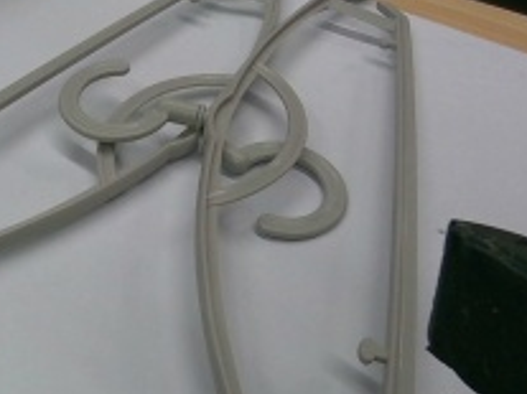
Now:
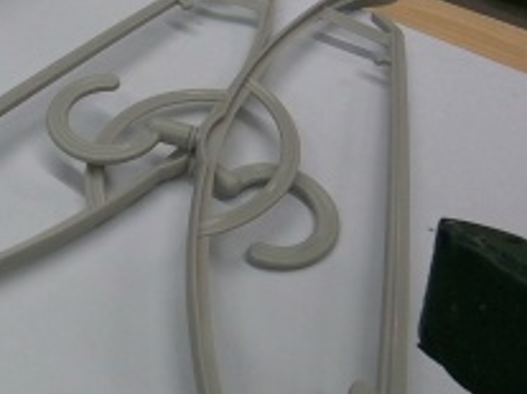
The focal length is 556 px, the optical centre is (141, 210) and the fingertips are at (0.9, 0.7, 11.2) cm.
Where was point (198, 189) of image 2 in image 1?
[207, 164]
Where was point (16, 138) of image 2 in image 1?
[30, 122]
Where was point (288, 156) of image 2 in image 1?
[295, 132]
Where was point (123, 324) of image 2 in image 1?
[133, 291]
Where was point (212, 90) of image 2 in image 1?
[219, 75]
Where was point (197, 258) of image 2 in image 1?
[206, 226]
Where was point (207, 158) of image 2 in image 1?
[215, 135]
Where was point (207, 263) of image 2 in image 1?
[216, 232]
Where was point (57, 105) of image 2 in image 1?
[69, 88]
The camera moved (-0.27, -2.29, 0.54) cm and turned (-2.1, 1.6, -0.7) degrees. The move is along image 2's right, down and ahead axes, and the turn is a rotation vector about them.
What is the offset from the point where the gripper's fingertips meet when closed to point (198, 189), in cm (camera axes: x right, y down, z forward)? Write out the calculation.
Same point in image 1: (207, 164)
Lens distortion: small
With the camera's turn undone = (207, 164) rotated by (2.1, -1.6, 0.7) degrees = (192, 144)
Parallax in y = 144 - 189 = -45 px
Pixels from centre = 144 - 210 = -66 px
Depth = (focal length * move down - pixels from centre * move ahead) / parallax = (556 * (-2.29) - (-66) * 0.54) / (-45) = (-1273.24 - (-35.64)) / (-45) = -1237.6 / (-45) = 27.5 cm
Right of the camera = (x - centre x) * depth / focal length = (198 - 141) * 27.5 / 556 = 2.8 cm
Down from the camera = (y - centre y) * depth / focal length = (189 - 210) * 27.5 / 556 = -1.0 cm
Offset = (right, down, depth) - fingertips = (2.8, -1.0, 27.5) - (0.9, 0.7, 11.2) = (1.9, -1.7, 16.3) cm
Between the fingers? no
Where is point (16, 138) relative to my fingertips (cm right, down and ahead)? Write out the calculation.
Same point in image 1: (30, 122)
Lens distortion: small
With the camera's turn undone = (30, 122) rotated by (2.1, -1.6, 0.7) degrees = (14, 99)
Parallax in y = 99 - 138 = -39 px
Pixels from centre = 99 - 210 = -111 px
Depth = (focal length * move down - pixels from centre * move ahead) / parallax = (556 * (-2.29) - (-111) * 0.54) / (-39) = (-1273.24 - (-59.94)) / (-39) = -1213.3 / (-39) = 31.1 cm
Right of the camera = (x - centre x) * depth / focal length = (16 - 141) * 31.1 / 556 = -7.0 cm
Down from the camera = (y - centre y) * depth / focal length = (138 - 210) * 31.1 / 556 = -4.0 cm
Offset = (right, down, depth) - fingertips = (-7.0, -4.0, 31.1) - (0.9, 0.7, 11.2) = (-7.9, -4.7, 19.9) cm
Between the fingers? no
